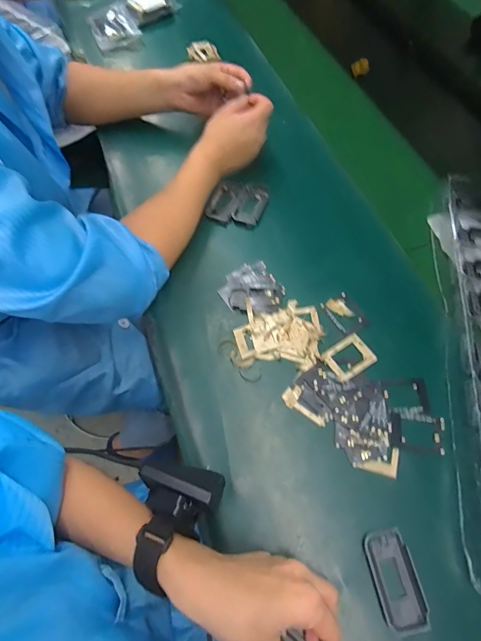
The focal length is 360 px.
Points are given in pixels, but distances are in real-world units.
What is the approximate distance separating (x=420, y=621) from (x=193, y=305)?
1.276ft

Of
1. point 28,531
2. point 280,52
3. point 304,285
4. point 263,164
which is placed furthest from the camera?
point 280,52

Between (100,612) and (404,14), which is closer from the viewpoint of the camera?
(100,612)

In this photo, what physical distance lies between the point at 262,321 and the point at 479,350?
250mm

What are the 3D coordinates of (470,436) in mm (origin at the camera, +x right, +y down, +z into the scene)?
(238, 120, 365)

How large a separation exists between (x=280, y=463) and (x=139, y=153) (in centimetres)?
53.9

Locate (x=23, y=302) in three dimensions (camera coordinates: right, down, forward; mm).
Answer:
(-206, -17, 344)

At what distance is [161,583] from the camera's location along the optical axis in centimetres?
26.0

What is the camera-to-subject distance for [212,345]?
0.439m

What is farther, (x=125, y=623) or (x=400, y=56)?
(x=400, y=56)

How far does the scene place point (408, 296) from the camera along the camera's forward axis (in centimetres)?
47.8

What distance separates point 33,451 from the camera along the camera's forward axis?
0.268m

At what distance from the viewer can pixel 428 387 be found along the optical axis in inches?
16.30

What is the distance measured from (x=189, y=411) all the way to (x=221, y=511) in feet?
0.355

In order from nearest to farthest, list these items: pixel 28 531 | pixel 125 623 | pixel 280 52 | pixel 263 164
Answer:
pixel 28 531
pixel 125 623
pixel 263 164
pixel 280 52

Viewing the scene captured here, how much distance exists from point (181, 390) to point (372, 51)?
1227 millimetres

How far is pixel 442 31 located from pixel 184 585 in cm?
119.6

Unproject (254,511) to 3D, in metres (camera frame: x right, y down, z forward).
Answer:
(0.014, 0.189, 0.350)

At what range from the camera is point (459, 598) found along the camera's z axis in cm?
30.9

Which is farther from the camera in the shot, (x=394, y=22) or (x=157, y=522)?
(x=394, y=22)

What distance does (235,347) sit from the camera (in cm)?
43.4

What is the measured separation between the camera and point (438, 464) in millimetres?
363

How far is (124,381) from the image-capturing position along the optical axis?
639 millimetres
